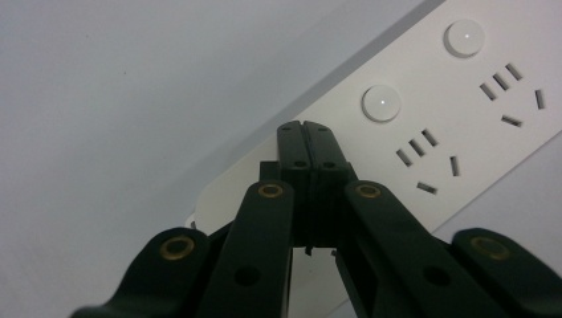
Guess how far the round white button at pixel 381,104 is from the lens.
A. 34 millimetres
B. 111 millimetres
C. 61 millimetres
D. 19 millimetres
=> B.
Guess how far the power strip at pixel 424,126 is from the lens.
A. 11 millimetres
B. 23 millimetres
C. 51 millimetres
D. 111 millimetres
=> D.
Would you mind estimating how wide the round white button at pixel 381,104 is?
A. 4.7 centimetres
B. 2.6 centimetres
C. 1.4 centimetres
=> C.
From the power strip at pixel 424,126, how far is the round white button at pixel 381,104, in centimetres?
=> 1.9 centimetres.
